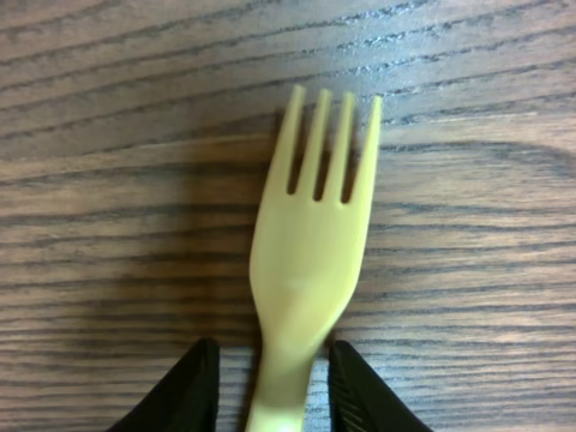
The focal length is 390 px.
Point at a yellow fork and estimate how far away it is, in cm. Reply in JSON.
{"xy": [311, 234], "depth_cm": 8.8}
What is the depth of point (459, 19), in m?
0.09
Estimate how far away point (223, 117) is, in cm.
9.0
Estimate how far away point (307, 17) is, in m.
0.09
